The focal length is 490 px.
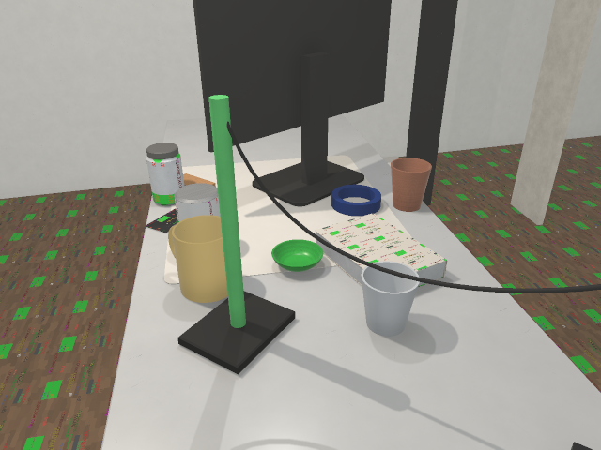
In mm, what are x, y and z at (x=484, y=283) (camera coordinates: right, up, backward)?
(286, -92, -760)

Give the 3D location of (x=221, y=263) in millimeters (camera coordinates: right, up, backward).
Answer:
(-114, -56, -700)

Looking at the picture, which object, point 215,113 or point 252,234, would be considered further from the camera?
point 252,234

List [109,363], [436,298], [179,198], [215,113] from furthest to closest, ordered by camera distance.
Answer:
[109,363] → [179,198] → [436,298] → [215,113]

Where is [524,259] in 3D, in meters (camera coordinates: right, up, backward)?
(1.166, -0.178, -2.538)

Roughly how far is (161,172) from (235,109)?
8.00 inches

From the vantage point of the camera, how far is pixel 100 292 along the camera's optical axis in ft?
7.566

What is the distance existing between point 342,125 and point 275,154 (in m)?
0.316

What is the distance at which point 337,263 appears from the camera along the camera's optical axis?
0.806m

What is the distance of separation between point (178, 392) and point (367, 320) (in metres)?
0.260

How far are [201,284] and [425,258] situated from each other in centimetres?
34.6

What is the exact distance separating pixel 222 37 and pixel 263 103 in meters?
0.153

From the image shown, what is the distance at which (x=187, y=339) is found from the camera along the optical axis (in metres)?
0.630

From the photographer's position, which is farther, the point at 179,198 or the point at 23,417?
the point at 23,417

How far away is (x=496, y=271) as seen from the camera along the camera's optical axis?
2441 millimetres

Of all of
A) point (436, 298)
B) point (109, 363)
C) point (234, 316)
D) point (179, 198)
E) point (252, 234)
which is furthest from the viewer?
point (109, 363)

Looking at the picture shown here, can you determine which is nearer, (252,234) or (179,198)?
(179,198)

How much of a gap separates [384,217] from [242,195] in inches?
12.13

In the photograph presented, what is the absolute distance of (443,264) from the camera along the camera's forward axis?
76.2 centimetres

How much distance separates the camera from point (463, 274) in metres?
0.783

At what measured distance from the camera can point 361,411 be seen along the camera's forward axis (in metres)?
0.547

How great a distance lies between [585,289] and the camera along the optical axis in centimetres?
38.3

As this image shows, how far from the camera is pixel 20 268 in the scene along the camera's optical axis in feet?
8.184
